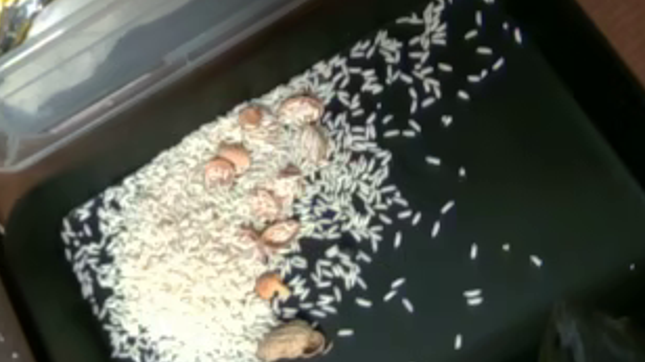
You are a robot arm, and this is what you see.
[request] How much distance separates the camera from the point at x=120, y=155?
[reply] approximately 13.1 inches
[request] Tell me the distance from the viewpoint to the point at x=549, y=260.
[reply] approximately 12.8 inches
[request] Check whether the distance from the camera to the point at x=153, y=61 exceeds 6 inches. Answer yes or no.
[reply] yes
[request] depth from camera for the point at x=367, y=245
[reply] approximately 12.9 inches
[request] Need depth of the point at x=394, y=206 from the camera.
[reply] approximately 12.9 inches
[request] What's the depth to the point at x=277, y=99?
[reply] approximately 13.2 inches
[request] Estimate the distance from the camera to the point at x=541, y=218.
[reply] approximately 12.8 inches
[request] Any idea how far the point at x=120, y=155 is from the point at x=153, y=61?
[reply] approximately 2.0 inches
